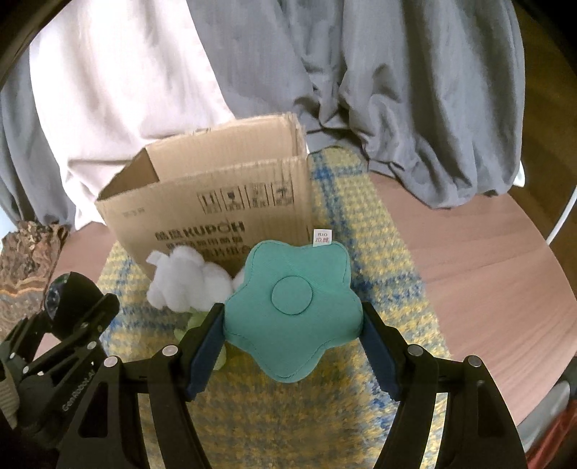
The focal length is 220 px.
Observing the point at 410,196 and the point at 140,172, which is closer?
the point at 140,172

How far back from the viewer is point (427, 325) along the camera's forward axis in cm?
20.8

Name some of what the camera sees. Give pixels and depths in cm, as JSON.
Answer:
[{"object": "checked mat", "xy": [364, 224], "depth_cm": 32.2}, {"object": "counter", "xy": [479, 253], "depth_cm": 27.1}]

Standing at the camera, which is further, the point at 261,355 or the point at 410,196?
the point at 410,196

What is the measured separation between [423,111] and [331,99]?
0.194 meters

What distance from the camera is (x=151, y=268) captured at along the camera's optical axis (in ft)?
0.841

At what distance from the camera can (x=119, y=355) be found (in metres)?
0.207

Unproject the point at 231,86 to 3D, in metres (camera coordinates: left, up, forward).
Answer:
(0.126, 0.335, 0.359)

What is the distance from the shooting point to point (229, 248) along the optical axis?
23.0cm

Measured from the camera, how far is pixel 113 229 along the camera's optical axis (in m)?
0.197

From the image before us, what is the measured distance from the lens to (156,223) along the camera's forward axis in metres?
0.196

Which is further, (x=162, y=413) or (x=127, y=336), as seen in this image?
(x=127, y=336)

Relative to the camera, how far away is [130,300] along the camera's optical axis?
10.39 inches

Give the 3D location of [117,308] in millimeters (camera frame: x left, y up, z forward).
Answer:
(145, -50, 138)

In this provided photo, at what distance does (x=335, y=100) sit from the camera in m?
0.383

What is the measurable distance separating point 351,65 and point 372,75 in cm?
4.1

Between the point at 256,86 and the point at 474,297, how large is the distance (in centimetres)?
50.7

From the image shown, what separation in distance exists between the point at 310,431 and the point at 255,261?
0.170m
